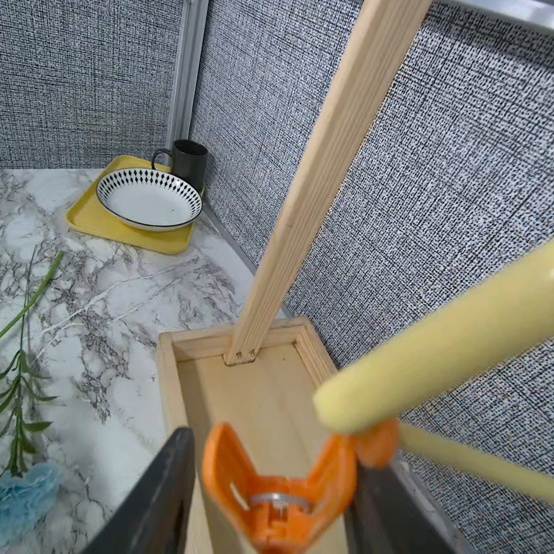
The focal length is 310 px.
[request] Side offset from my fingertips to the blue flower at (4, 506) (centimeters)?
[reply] 21.5 to the left
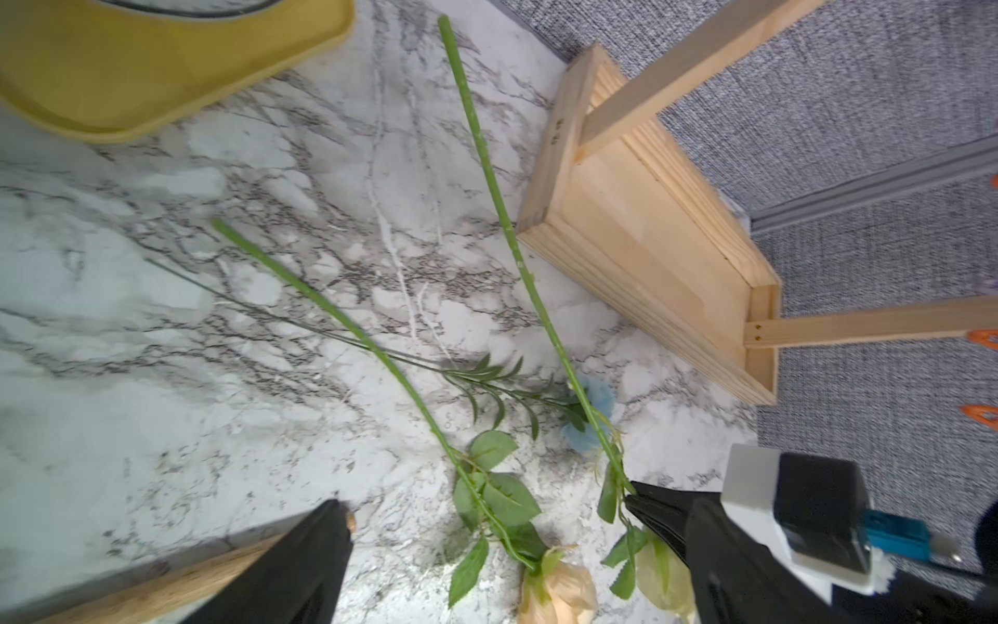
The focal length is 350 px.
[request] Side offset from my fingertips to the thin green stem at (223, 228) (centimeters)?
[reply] 18.1 to the left
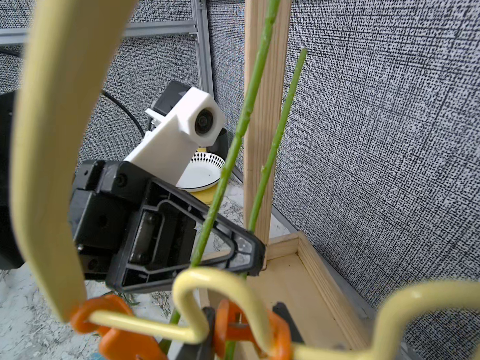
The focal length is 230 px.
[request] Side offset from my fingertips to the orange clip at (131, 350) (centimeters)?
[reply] 5.5 to the left
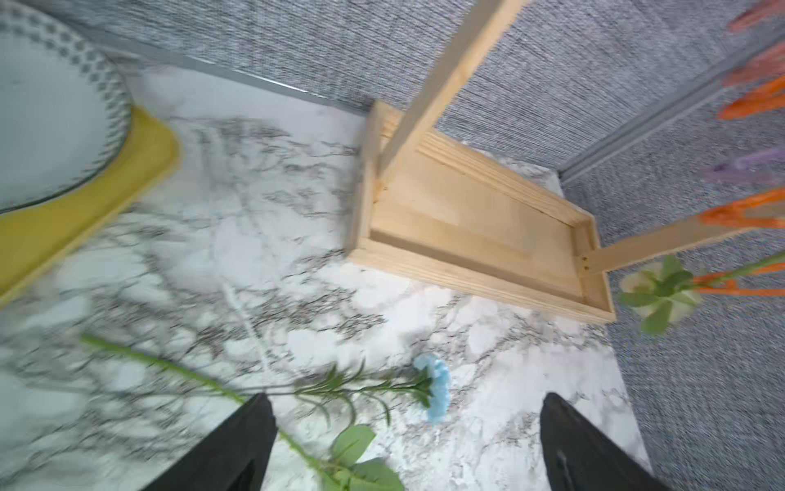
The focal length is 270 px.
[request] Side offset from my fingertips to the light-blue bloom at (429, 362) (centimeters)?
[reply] 3.5 to the right
